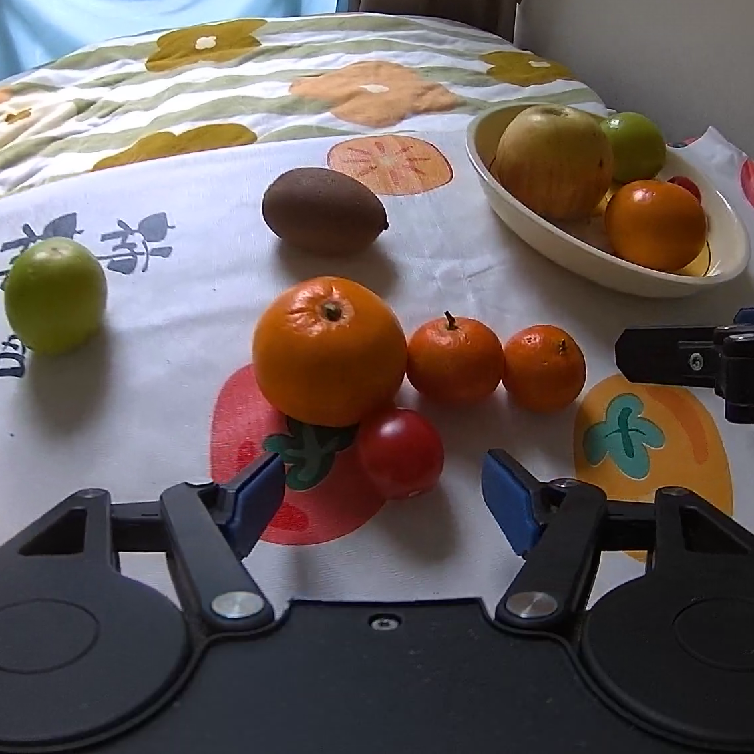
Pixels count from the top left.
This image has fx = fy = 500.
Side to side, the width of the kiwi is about 62 mm.
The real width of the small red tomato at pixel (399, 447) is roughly 29 mm.
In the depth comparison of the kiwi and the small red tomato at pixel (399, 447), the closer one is the small red tomato.
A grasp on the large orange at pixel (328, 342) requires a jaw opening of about 55 mm.
